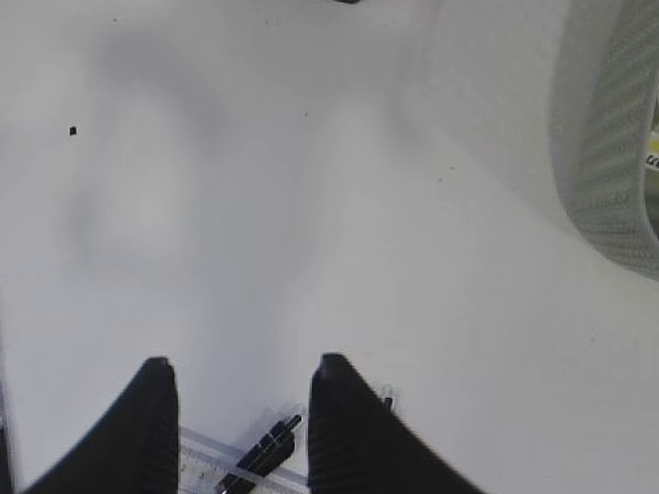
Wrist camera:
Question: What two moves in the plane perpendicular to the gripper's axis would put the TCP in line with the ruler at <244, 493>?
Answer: The alignment correction needed for the ruler at <244, 493> in the tool frame is 0.004 meters right and 0.183 meters down.

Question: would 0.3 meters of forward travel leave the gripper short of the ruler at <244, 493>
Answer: No

